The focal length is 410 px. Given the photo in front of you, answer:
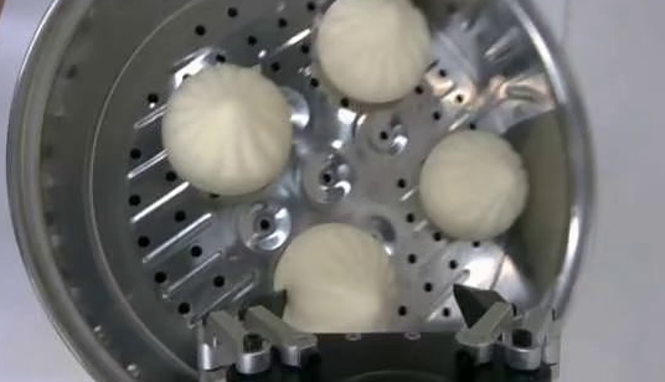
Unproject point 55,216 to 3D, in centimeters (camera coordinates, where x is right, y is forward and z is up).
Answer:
(-13.5, 20.5, -1.3)

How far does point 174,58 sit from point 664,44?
46.6cm

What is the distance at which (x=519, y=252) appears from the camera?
27.4cm

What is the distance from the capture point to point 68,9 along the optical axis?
7.39 inches

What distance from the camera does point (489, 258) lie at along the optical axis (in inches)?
11.34

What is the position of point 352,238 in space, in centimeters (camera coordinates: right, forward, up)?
(1.2, 22.6, -2.6)

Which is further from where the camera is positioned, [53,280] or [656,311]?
[656,311]

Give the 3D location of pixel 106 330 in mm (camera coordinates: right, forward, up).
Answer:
(-109, 200, -67)

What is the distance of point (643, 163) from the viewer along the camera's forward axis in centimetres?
38.9

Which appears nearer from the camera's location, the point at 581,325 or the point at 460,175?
the point at 460,175

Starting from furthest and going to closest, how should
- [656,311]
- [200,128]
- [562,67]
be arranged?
[656,311] → [562,67] → [200,128]

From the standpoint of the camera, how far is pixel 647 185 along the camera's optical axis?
382 millimetres

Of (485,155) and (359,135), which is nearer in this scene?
(485,155)

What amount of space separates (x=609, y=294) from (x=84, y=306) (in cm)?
41.5

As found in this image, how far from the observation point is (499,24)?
25.7 centimetres

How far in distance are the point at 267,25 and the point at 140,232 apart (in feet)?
0.513

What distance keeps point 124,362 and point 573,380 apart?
379mm

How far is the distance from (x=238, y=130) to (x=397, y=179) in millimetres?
116

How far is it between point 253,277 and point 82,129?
0.127 m

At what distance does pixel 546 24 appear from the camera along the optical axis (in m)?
0.243

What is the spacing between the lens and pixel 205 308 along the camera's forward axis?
0.246 m

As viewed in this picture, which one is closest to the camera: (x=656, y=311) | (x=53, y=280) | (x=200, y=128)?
(x=53, y=280)

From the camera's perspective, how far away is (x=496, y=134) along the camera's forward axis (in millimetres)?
290
